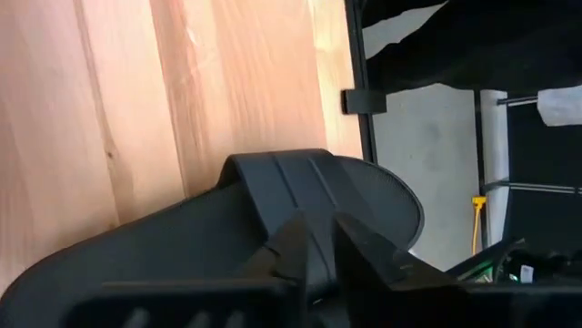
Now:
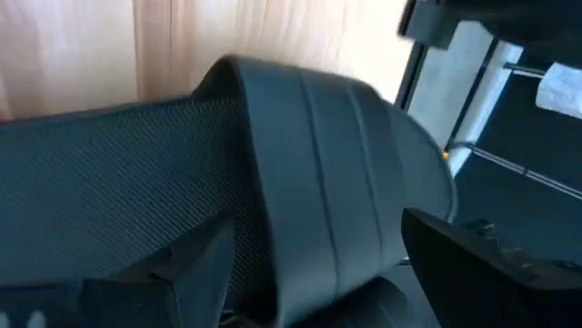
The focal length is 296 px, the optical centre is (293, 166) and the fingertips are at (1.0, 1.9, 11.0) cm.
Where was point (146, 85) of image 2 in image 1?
[189, 187]
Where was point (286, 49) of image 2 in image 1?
[269, 142]
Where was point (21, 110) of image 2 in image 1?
[124, 219]
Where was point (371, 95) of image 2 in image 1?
[326, 155]
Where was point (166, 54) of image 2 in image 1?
[197, 168]
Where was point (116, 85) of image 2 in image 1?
[172, 193]
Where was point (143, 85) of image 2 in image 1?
[187, 188]
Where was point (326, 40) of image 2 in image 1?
[295, 130]
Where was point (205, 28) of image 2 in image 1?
[216, 146]
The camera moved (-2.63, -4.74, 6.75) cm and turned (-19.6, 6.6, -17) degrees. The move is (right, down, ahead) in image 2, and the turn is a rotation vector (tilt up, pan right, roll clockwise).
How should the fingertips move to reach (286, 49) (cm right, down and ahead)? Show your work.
Same point in image 1: (269, 142)
Lens distortion: small
Corrected for the turn = (269, 142) rotated by (19.6, -6.6, 17) degrees = (256, 21)
Disparity in x = 256 − 286 = -30 px
Pixels from centre = 256 − 293 = -37 px
Depth = (focal length × move right − pixels from centre × move ahead) / disparity = (296 × (-2.63) − (-37) × 6.75) / (-30) = (-778.48 − (-249.75)) / (-30) = -528.73 / (-30) = 17.6 cm
Right of the camera = (x − centre x) × depth / focal length = (286 − 293) × 17.6 / 296 = -0.4 cm
Down from the camera = (y − centre y) × depth / focal length = (49 − 166) × 17.6 / 296 = -7.0 cm
From the fingertips = (right, down, depth) − fingertips = (-0.4, -7.0, 17.6) − (1.0, 1.9, 11.0) = (-1.4, -8.9, 6.6) cm
If I closed now, would that point be between the fingertips? no
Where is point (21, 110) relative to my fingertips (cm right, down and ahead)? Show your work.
Same point in image 1: (124, 219)
Lens distortion: small
Corrected for the turn = (124, 219) rotated by (19.6, -6.6, 17) degrees = (76, 55)
Disparity in x = 76 − 21 = 55 px
Pixels from centre = 76 − 293 = -217 px
Depth = (focal length × move right − pixels from centre × move ahead) / disparity = (296 × (-2.63) − (-217) × 6.75) / 55 = (-778.48 − (-1464.75)) / 55 = 686.27 / 55 = 12.5 cm
Right of the camera ≈ -11.7 cm
Down from the camera ≈ -2.4 cm
From the fingertips = (right, down, depth) − fingertips = (-11.7, -2.4, 12.5) − (1.0, 1.9, 11.0) = (-12.7, -4.3, 1.5) cm
If I closed now, would that point be between the fingertips? no
